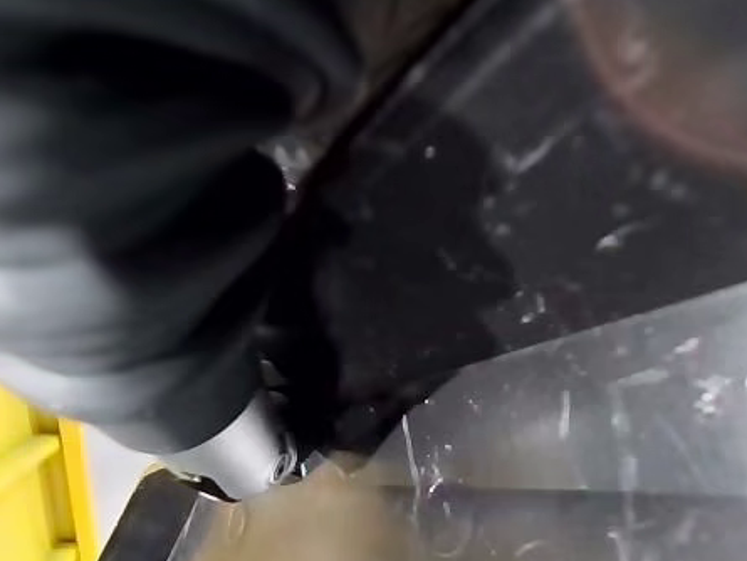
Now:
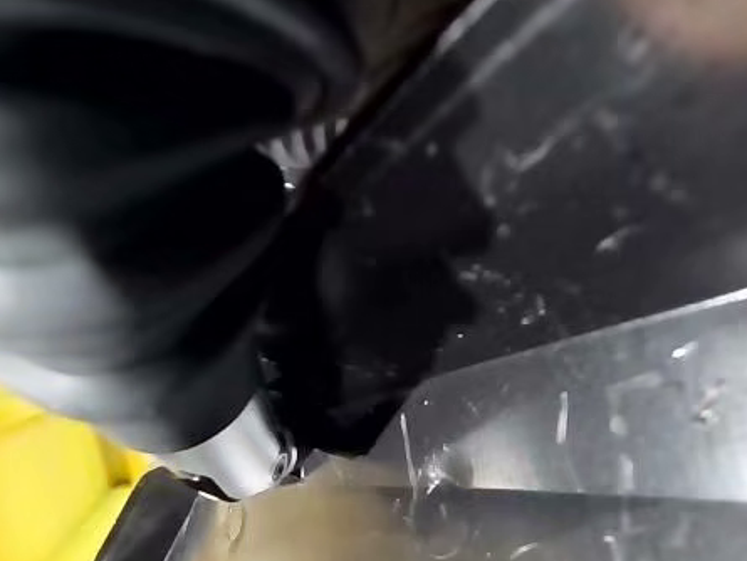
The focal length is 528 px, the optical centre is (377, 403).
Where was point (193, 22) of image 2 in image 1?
on the gripper
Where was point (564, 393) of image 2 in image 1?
moved
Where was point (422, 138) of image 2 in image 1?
on the gripper
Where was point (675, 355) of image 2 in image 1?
moved
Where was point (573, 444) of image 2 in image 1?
moved
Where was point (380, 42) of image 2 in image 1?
on the gripper
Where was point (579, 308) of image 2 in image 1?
on the gripper
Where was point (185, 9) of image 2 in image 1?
on the gripper
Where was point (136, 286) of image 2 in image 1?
on the gripper
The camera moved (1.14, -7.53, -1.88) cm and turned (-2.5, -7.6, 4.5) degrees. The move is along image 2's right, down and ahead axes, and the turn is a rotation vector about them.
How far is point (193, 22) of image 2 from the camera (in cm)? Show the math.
Match in image 1: it moves with the camera, so can't triangulate
Depth by eye ≈ 4.5 cm
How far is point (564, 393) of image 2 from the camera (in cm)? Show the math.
Match in image 1: it moved, so can't triangulate
Depth by eye ≈ 6.8 cm
